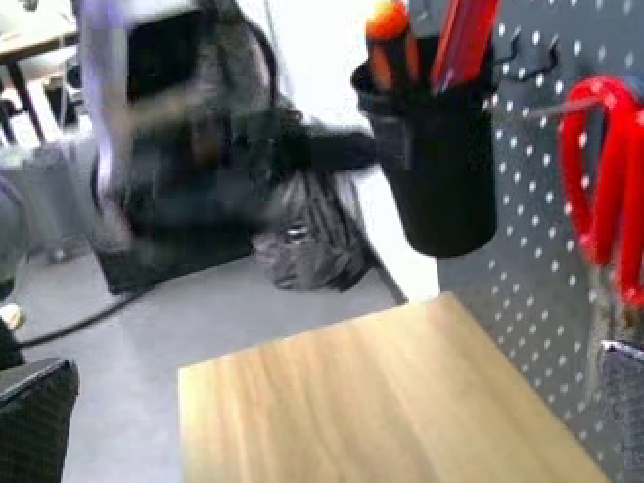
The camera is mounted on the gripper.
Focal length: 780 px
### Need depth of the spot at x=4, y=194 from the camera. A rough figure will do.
40 cm

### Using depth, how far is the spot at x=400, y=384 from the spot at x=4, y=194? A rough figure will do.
38 cm

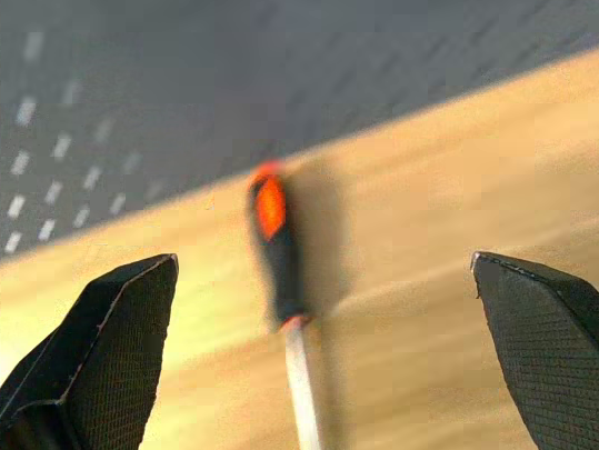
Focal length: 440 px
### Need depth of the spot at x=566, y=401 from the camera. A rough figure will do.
7 cm

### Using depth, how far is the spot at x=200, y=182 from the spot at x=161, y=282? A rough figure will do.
19 cm

